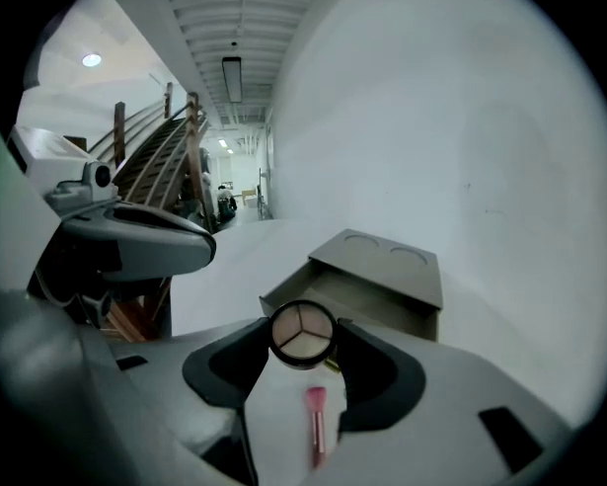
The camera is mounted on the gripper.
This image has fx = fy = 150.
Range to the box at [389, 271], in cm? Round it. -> 24 cm.
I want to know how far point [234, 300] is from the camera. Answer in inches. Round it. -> 10 in.
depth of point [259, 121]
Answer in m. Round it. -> 3.29 m.
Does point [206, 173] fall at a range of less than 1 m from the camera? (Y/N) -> N.
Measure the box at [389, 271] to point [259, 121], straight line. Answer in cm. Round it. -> 471 cm.
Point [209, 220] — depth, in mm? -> 2384 mm.
